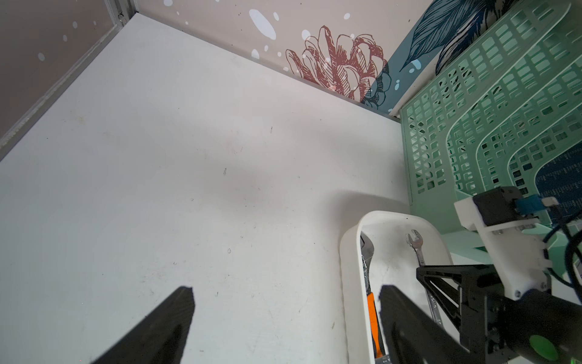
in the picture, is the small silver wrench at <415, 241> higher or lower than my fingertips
higher
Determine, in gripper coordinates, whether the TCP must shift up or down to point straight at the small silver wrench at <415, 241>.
down
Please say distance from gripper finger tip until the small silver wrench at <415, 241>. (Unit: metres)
0.32 m
